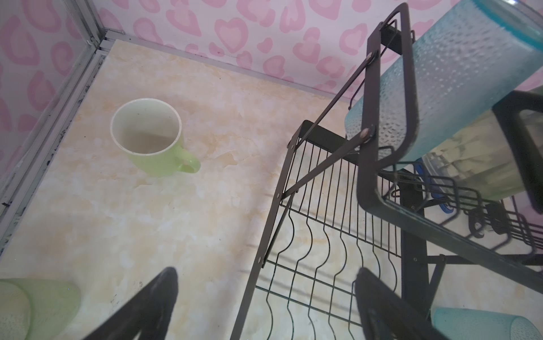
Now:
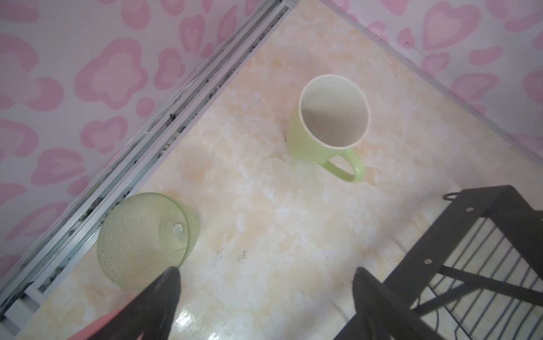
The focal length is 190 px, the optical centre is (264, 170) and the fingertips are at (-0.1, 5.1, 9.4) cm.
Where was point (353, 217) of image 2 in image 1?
[229, 195]
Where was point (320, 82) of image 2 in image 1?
[129, 109]
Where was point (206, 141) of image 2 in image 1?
[54, 208]
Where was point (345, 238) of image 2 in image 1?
[229, 215]
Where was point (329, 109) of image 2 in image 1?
[160, 125]
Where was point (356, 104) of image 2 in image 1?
[169, 113]
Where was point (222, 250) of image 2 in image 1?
[116, 296]
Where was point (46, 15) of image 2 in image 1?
out of view
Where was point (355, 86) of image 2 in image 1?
[159, 101]
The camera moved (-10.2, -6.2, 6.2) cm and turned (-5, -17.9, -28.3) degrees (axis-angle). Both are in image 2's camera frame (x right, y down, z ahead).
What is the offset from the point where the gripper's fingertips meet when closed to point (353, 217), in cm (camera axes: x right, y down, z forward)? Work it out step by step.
In image 1: (229, 195)
Lens distortion: small
With the camera's turn undone = (229, 195) rotated by (5, 17.9, 28.3) degrees = (283, 174)
Disparity in x = 283 - 353 = -70 px
Pixels from centre = 283 - 264 = 19 px
Depth = (focal length * move right - pixels from centre * move ahead) / disparity = (190 * (-10.2) - 19 * 6.2) / (-70) = (-1938 - 117.8) / (-70) = -2055.8 / (-70) = 29.4 cm
Right of the camera: about 13.9 cm
Down from the camera: about 6.8 cm
Offset = (right, down, depth) - fingertips = (13.9, 6.8, 29.4) - (-0.1, 5.1, 9.4) = (14.0, 1.7, 20.0) cm
Between the fingers? no
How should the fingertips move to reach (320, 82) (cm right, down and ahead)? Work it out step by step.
In image 1: (129, 109)
Lens distortion: small
With the camera's turn undone = (129, 109) rotated by (5, 17.9, 28.3) degrees = (241, 61)
Disparity in x = 241 - 320 = -79 px
Pixels from centre = 241 - 264 = -23 px
Depth = (focal length * move right - pixels from centre * move ahead) / disparity = (190 * (-10.2) - (-23) * 6.2) / (-79) = (-1938 - (-142.6)) / (-79) = -1795.4 / (-79) = 22.7 cm
Right of the camera: about 6.8 cm
Down from the camera: about -9.8 cm
Offset = (right, down, depth) - fingertips = (6.8, -9.8, 22.7) - (-0.1, 5.1, 9.4) = (6.9, -14.9, 13.3) cm
Between the fingers? no
